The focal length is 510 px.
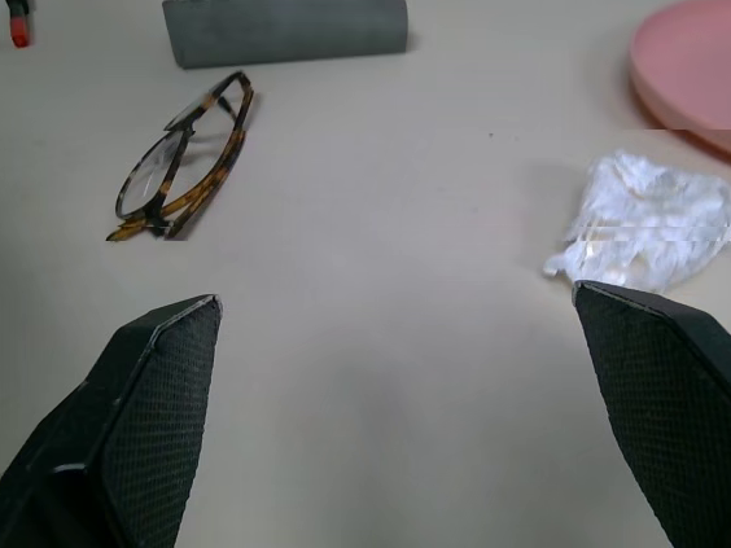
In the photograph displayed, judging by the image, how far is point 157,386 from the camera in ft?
0.225

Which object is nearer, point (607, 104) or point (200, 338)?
point (200, 338)

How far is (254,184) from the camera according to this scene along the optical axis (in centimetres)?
24.9

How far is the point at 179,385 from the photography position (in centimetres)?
7.7

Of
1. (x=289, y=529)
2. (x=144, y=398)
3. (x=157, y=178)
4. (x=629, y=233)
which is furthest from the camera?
(x=157, y=178)

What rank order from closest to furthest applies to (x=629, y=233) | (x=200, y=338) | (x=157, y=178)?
(x=200, y=338)
(x=629, y=233)
(x=157, y=178)

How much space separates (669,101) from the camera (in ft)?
0.863

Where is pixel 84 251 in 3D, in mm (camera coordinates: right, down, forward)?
(-124, -10, 221)

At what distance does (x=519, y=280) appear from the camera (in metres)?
0.204

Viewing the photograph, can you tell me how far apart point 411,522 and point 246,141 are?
0.680 ft

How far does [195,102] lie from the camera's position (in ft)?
0.965

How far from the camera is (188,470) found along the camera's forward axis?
0.256 ft

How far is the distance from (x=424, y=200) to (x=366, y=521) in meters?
0.142

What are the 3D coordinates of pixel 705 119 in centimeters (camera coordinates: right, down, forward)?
(16.5, -7.5, 25.3)

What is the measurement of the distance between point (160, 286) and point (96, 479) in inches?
6.38

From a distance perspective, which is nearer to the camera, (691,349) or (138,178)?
(691,349)

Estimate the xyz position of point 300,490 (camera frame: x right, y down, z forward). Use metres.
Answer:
(-0.019, 0.063, 0.149)

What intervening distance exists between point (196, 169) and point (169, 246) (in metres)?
0.056

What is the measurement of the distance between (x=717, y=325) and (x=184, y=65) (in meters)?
0.342

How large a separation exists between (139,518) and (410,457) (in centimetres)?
10.5

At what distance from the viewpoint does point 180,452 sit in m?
0.075

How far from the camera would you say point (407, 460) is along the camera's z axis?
0.505 ft
